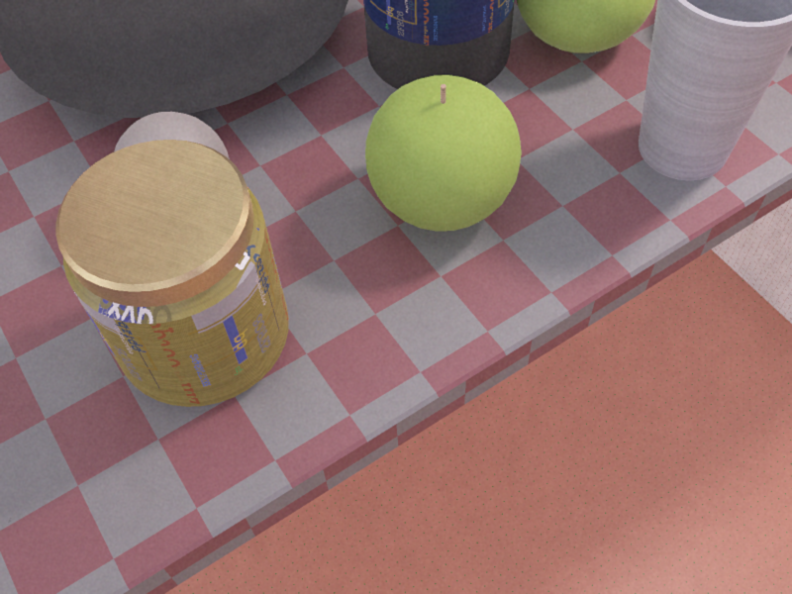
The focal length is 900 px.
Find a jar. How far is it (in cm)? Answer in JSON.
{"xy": [175, 270], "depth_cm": 34.5}
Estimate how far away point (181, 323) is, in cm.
35.9
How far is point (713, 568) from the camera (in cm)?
102.8
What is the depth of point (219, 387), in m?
0.408
